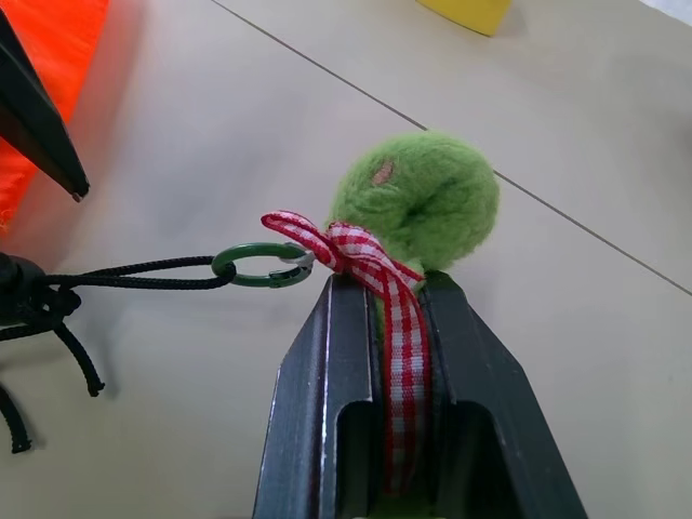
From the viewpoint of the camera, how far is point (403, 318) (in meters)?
0.07

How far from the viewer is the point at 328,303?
0.240 ft

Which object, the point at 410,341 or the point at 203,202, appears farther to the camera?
the point at 203,202

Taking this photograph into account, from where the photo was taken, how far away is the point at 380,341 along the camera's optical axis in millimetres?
69

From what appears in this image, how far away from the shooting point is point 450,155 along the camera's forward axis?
0.09 meters

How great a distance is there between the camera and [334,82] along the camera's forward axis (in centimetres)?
23.4

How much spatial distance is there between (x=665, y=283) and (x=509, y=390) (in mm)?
212

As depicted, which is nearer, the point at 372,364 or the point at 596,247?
the point at 372,364

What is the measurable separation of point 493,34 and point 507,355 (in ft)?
0.98

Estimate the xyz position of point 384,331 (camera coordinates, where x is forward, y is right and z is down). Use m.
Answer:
(0.068, 0.007, 0.011)

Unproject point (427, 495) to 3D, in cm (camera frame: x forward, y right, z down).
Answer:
(6.5, 1.3, 3.7)

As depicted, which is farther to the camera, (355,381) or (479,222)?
(479,222)

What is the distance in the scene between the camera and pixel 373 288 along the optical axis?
0.247 feet

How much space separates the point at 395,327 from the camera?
6.7 cm

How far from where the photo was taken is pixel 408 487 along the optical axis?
0.07 meters

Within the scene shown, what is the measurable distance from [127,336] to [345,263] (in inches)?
3.59

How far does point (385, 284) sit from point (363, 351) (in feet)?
0.05

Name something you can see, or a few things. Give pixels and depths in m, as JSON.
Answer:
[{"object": "green plush toy", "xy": [415, 199], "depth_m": 0.086}]
